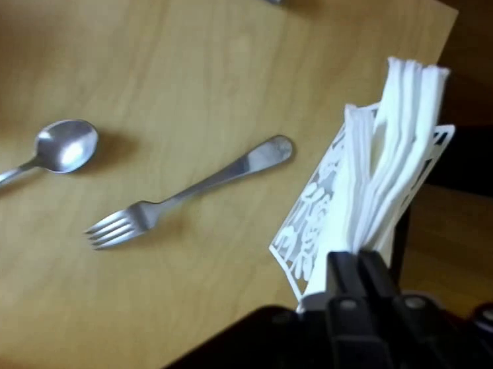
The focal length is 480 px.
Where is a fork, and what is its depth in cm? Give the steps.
Position in the image: (126, 223)
Edge pixels: (90, 241), (292, 145)
Span in pixels = √((292 − 90)² + (241 − 145)²) = 224 px
Real span ≈ 20.9 cm
Depth = focal length × real span ÷ span in pixels = 480 × 20.9 ÷ 224 = 44.8 cm
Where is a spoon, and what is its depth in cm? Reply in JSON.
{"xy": [65, 144], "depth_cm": 42.1}
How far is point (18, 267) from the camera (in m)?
0.453
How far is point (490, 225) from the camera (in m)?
1.328
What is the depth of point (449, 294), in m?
1.347
